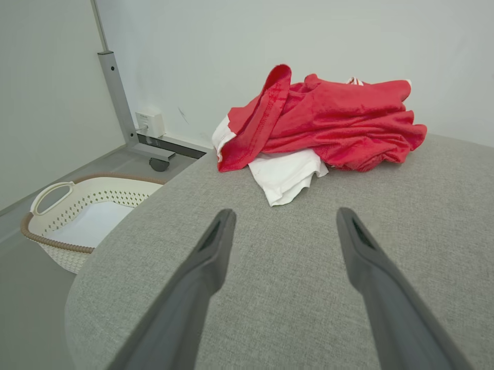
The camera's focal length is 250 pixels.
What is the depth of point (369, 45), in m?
0.57
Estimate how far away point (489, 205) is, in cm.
25.3
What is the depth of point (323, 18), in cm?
58.3
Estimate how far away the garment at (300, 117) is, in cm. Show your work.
True size ~ 22.4 cm
Opposite edges: (227, 118), (413, 117)
Size in pixels = sqrt((413 - 227)**2 + (118 - 117)**2) = 186 px
Distance = focal length * true size / size in pixels = 250 * 22.4 / 186 = 30.1 cm
